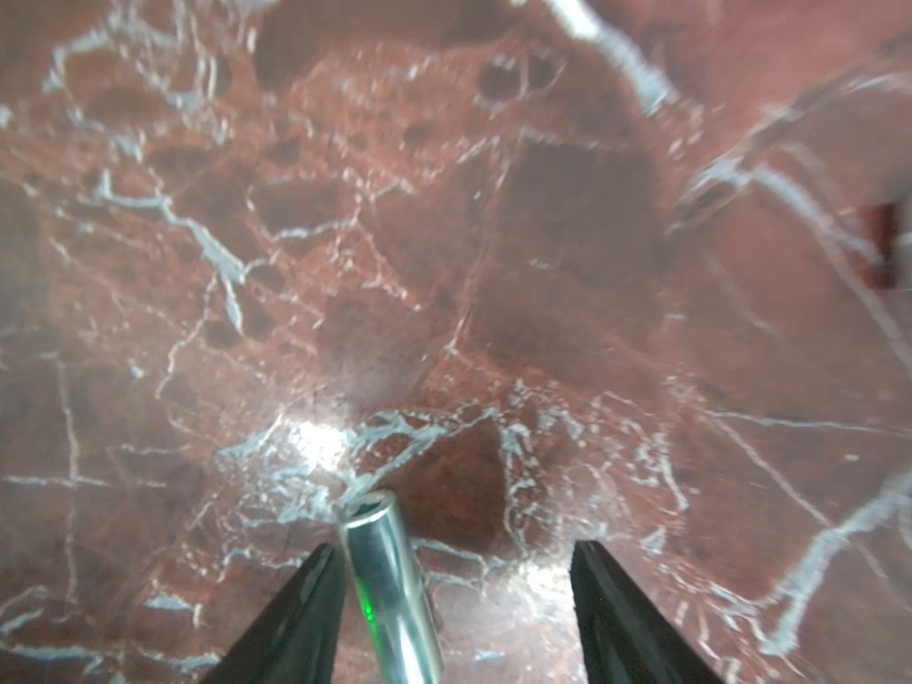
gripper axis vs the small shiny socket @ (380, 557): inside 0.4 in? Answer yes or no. no
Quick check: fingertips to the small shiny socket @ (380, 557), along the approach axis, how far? 0.4 in
